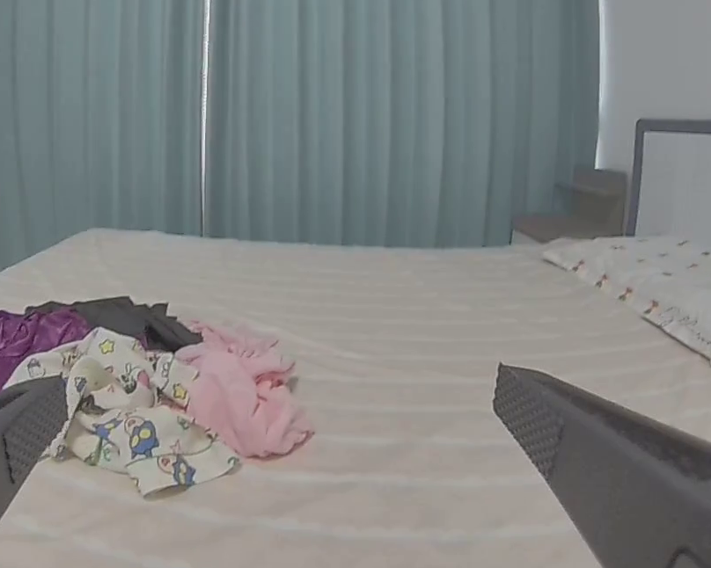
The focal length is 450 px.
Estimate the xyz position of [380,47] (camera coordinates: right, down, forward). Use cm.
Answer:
(12.1, -88.2, 158.2)

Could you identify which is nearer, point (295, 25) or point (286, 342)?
point (286, 342)

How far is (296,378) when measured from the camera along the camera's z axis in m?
0.74

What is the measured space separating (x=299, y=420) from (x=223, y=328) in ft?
0.89

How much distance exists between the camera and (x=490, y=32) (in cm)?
159.7

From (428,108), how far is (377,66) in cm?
25.6

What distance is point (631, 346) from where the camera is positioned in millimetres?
859

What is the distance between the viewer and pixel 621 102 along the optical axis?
1.57m

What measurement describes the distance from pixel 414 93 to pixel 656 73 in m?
0.89

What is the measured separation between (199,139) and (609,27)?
1.72 m

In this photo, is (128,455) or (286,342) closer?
(128,455)

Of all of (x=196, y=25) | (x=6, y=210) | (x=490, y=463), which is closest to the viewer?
(x=490, y=463)

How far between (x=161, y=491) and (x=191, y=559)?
0.10 meters

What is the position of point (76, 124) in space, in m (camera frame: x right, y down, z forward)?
(-1.159, -0.621, 1.580)

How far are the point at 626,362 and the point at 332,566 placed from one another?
0.64 m

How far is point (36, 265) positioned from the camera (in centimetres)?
105.7

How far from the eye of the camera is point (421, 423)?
65.0 cm

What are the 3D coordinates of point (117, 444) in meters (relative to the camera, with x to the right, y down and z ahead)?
(-0.260, 0.197, 0.480)

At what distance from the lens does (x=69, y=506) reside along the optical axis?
16.56 inches

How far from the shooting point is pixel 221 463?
0.53 m

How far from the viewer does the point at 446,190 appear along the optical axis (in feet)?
5.91

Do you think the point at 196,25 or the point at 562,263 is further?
the point at 196,25

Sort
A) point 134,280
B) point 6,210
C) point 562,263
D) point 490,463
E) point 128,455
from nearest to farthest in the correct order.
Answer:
point 128,455
point 490,463
point 134,280
point 562,263
point 6,210
